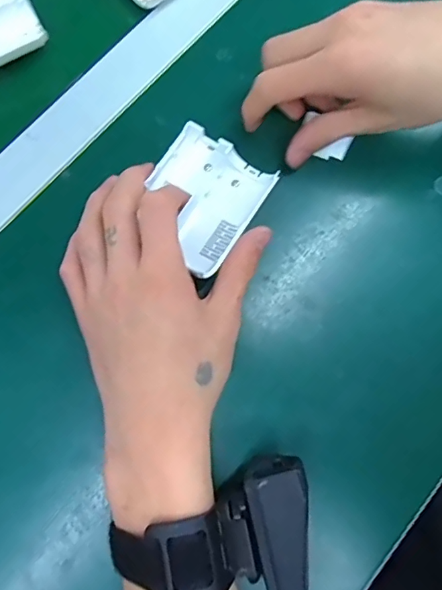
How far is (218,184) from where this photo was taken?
0.308 meters

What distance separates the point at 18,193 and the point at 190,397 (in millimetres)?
178

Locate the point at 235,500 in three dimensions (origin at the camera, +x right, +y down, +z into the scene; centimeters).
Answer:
(0.6, 10.2, 25.7)

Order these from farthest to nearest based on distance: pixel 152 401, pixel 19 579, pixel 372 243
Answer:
pixel 372 243, pixel 19 579, pixel 152 401

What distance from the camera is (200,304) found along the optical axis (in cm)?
26.2

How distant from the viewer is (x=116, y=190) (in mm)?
282

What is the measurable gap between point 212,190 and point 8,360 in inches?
6.45

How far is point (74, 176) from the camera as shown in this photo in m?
0.316

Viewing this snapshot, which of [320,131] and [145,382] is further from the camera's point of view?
[320,131]

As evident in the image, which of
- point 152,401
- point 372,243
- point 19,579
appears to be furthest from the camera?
point 372,243

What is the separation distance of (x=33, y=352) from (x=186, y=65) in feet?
0.716

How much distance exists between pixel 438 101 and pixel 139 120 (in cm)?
18.4

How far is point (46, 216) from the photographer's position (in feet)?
1.009

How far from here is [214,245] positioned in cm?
29.9

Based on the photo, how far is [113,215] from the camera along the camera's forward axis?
26.9 centimetres

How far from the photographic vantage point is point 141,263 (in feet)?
0.830

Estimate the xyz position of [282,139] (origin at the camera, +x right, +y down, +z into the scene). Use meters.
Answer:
(0.041, -0.106, 0.327)

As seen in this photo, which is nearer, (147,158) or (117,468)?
(117,468)

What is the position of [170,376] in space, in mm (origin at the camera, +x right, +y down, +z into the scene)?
(-26, 40, 244)

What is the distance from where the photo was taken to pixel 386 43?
25.2 cm

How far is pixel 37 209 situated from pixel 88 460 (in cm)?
15.8

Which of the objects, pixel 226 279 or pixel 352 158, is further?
pixel 352 158

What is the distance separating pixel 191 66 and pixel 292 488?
0.271m
